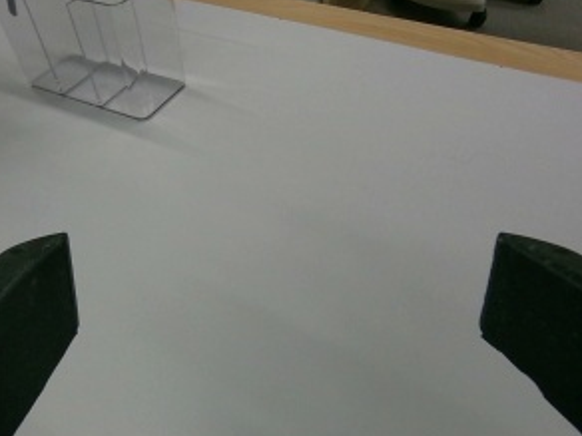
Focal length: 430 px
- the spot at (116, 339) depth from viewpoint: 7.8 in
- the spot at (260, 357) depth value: 7.8 in
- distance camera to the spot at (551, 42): 64.7 in
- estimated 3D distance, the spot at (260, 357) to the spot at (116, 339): 2.7 in
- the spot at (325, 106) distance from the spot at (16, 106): 9.6 in
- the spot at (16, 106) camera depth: 12.6 in
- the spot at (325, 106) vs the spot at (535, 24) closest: the spot at (325, 106)
